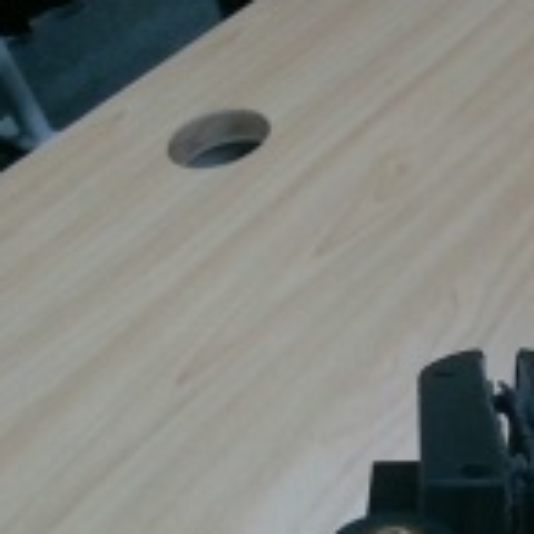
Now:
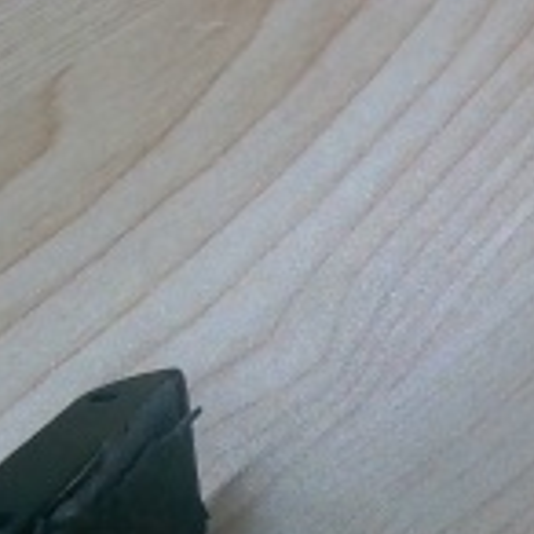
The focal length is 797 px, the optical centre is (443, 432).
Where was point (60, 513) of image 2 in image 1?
on the gripper
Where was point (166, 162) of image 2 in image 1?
out of view
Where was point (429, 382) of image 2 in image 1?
out of view
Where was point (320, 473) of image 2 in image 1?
out of view
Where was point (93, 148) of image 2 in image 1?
out of view
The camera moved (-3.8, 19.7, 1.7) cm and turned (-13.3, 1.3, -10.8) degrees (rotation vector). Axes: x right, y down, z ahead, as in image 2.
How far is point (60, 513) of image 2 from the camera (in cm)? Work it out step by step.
Same point in image 1: it moves with the camera, so can't triangulate
Depth by eye ≈ 6.6 cm
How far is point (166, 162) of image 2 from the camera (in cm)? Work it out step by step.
Same point in image 1: out of view, so can't triangulate
Depth by eye ≈ 13.1 cm
